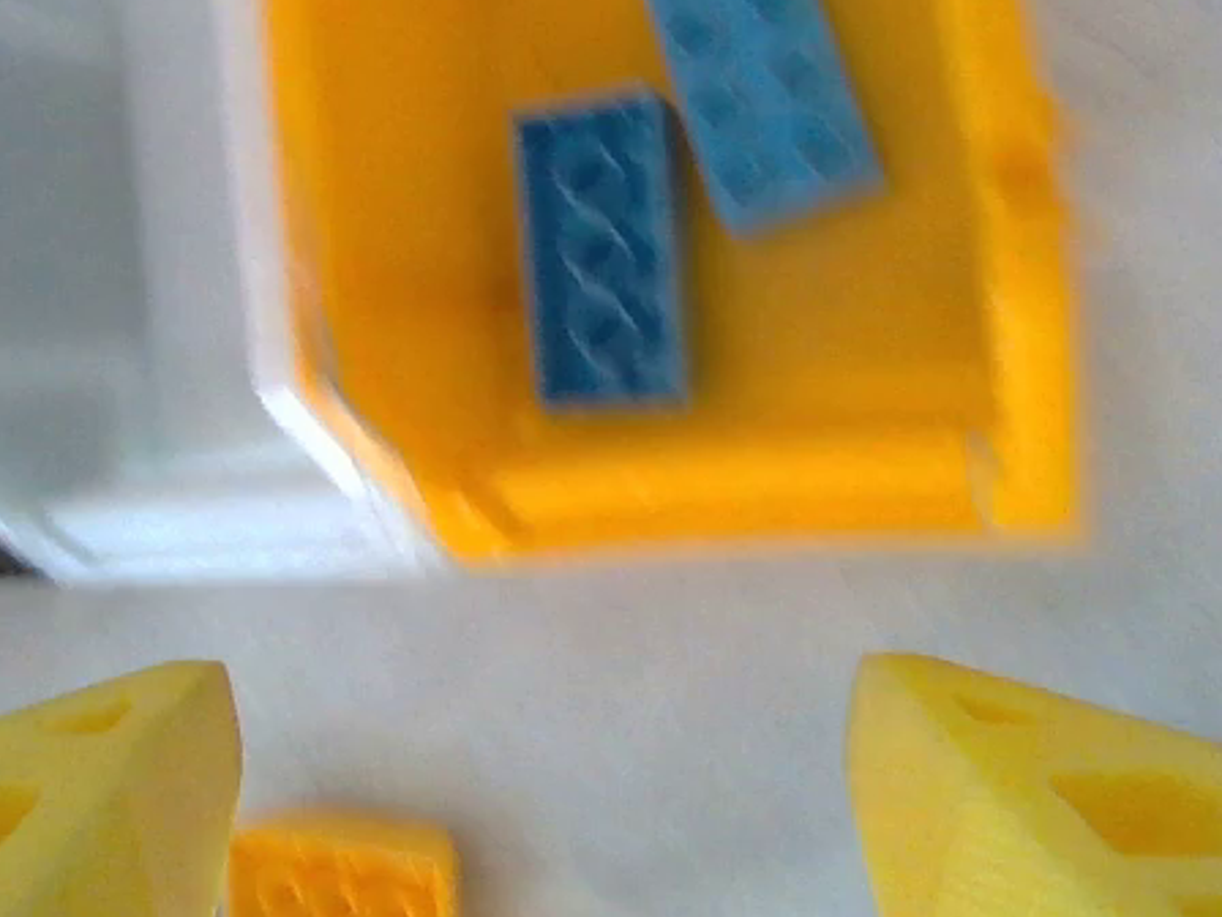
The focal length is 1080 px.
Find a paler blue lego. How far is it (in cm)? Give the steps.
Location: (759, 61)
Edges: (673, 89), (832, 31)
Size in the image = sqrt((832 - 673)**2 + (89 - 31)**2) = 169 px
Actual size ~ 3.3 cm
Distance from the camera = focal length * actual size / size in the image = 1080 * 3.3 / 169 = 21.1 cm
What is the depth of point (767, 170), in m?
0.207
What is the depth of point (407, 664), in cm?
26.9
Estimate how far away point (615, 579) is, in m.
0.245
